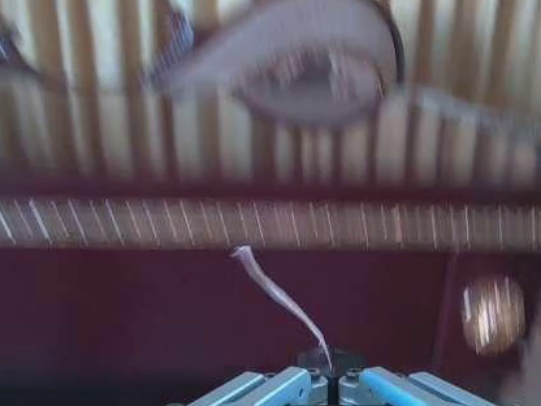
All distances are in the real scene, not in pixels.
The vector from the spot at [219, 60] to the spot at [424, 7] has a length of 1.09 meters.
The camera depth at the spot at [219, 60] is 1.78 meters.
The direct distance between the spot at [233, 21] and the spot at [533, 55] works out to 1.48 meters.
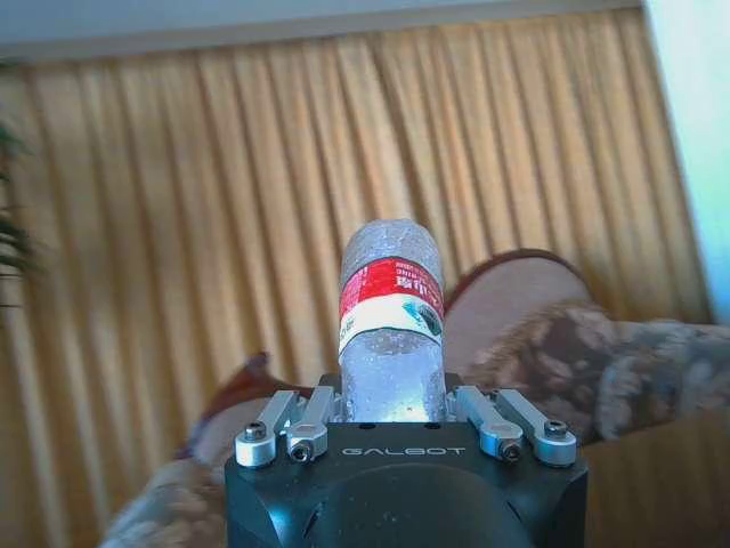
The vector from the spot at [564, 125] to the spot at [622, 284] has a length of 0.96 meters.
The camera depth at the spot at [188, 388] is 2.11 meters.
The direct distance between the spot at [309, 134] and the spot at [80, 266] works out to 1.24 meters.
